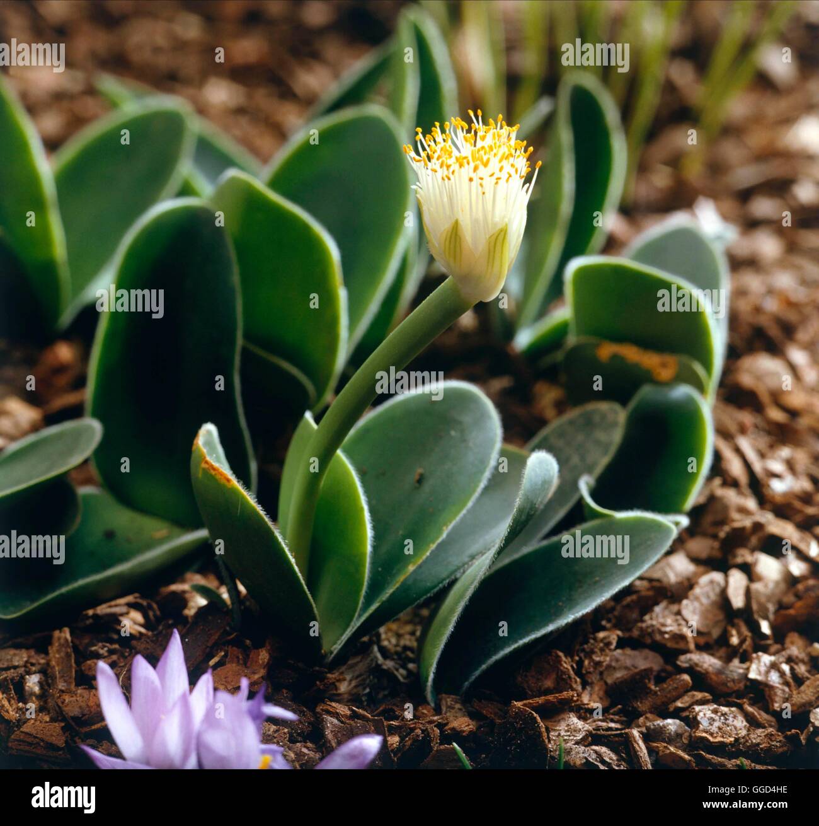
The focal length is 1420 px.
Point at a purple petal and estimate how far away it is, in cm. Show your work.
Position in the image: (119, 715)
Opposite edges: (97, 661), (137, 762)
Size in the image = √((137 - 97)² + (762 - 661)²) = 109 px
Actual size ≈ 3.1 cm
Distance = focal length × actual size / size in the image = 1420 × 3.1 / 109 = 40.4 cm
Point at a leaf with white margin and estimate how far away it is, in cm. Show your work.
Position in the image: (420, 476)
Opposite edges: (359, 623), (460, 381)
Size in the image = √((460 - 359)² + (623 - 381)²) = 262 px
Actual size ≈ 9.0 cm
Distance = focal length × actual size / size in the image = 1420 × 9.0 / 262 = 48.8 cm
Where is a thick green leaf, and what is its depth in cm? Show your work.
Position in the image: (169, 362)
Opposite edges: (154, 514), (186, 199)
Size in the image = √((186 - 154)² + (514 - 199)²) = 317 px
Actual size ≈ 11.3 cm
Distance = focal length × actual size / size in the image = 1420 × 11.3 / 317 = 50.6 cm
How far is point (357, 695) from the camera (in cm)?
48.0
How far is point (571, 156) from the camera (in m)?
0.61
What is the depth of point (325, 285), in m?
0.51
